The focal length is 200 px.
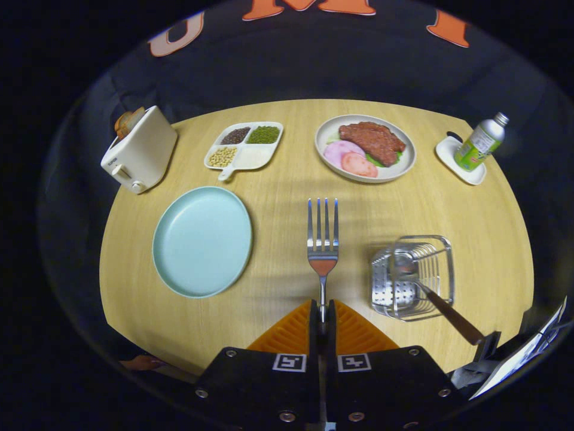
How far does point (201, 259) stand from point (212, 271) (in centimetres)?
3.4

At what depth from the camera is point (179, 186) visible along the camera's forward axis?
405 mm

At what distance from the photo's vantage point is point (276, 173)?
36.3 centimetres

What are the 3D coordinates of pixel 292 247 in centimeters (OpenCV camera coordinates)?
(0.8, 5.5, 29.4)

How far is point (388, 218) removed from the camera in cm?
28.0

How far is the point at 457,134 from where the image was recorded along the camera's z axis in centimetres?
33.5

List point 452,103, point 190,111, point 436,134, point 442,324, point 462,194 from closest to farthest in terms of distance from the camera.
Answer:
point 442,324 < point 462,194 < point 436,134 < point 452,103 < point 190,111

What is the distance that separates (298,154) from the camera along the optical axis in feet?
1.234

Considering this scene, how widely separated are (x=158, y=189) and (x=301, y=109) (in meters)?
0.440

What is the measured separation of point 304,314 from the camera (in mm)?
114

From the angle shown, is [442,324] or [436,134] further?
[436,134]

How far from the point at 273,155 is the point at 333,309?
1.148 feet

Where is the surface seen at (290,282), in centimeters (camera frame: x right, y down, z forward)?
(0.2, 11.2, 27.1)

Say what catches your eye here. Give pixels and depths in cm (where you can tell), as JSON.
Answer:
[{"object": "wire cutlery holder", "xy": [413, 277]}, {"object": "small tray", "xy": [448, 149], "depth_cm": 30.9}, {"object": "fork", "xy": [324, 245]}, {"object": "spoon", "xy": [435, 302]}, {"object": "pale blue plate", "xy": [202, 240], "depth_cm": 32.0}, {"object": "wooden table", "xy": [295, 179], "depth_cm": 34.7}]

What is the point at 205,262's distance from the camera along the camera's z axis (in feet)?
0.987

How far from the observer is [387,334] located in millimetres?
203

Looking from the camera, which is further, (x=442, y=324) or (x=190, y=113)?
(x=190, y=113)

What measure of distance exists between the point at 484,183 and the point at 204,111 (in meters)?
0.903
